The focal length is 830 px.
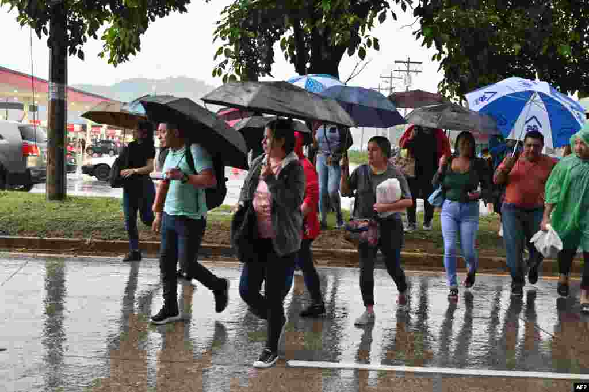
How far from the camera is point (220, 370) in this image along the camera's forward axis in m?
5.44

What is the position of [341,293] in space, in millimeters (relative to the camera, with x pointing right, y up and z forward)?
(484, -1003, 8578)

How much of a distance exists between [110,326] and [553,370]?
132 inches

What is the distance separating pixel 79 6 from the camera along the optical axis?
12477 millimetres

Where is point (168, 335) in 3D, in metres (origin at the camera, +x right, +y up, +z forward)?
(-0.96, -1.06, 6.34)

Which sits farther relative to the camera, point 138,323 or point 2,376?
point 138,323

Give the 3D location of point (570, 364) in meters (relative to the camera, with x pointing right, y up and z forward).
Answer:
(2.00, -1.22, 6.02)

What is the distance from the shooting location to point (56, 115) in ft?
44.2

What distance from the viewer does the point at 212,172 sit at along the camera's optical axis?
651 cm

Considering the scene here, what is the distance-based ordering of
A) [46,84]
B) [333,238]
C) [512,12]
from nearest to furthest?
[333,238] < [512,12] < [46,84]

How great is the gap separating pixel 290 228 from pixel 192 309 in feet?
6.98

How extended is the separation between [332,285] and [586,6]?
924 cm

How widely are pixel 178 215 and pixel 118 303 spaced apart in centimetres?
147

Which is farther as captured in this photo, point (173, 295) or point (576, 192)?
point (576, 192)

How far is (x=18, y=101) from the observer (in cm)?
5759

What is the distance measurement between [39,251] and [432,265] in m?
5.16

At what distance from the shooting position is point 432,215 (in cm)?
1419

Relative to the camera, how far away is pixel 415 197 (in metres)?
13.0

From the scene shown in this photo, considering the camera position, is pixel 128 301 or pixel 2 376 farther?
pixel 128 301

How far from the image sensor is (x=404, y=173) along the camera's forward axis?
12977 millimetres

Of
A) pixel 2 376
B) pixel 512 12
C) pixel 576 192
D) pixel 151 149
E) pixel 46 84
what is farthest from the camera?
pixel 46 84

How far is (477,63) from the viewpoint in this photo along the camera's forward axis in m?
15.7

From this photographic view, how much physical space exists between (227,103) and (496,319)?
3402 mm
